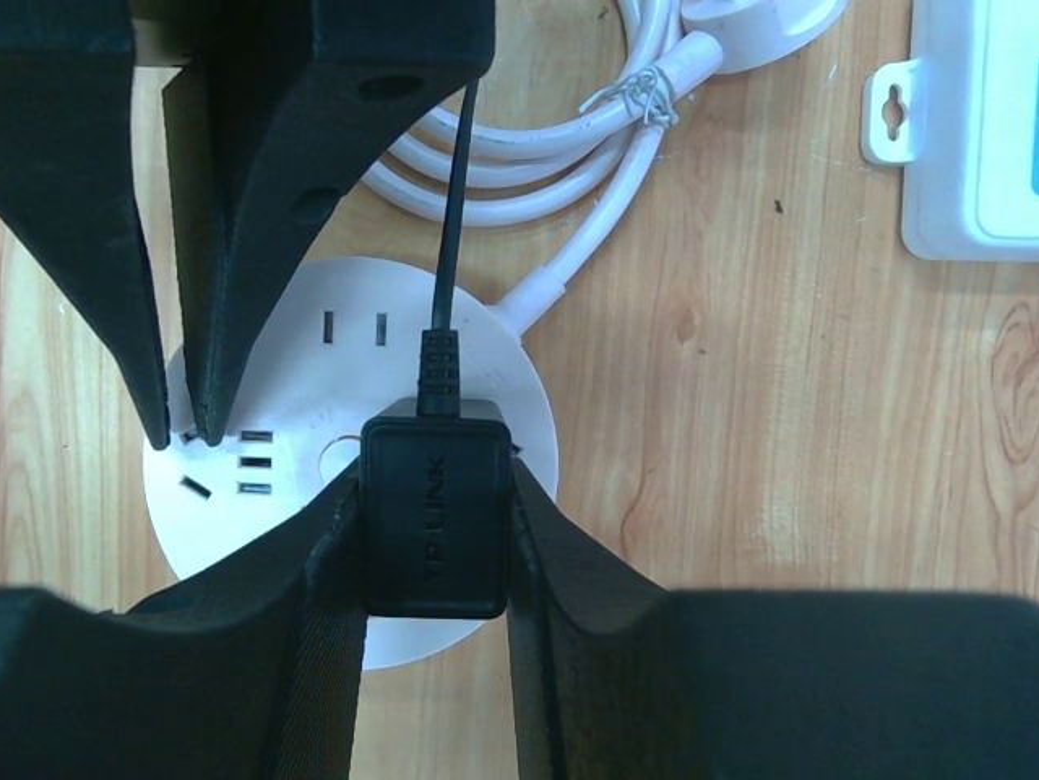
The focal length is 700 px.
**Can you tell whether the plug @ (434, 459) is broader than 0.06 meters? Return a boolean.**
false

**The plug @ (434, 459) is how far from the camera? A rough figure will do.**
About 0.12 meters from the camera.

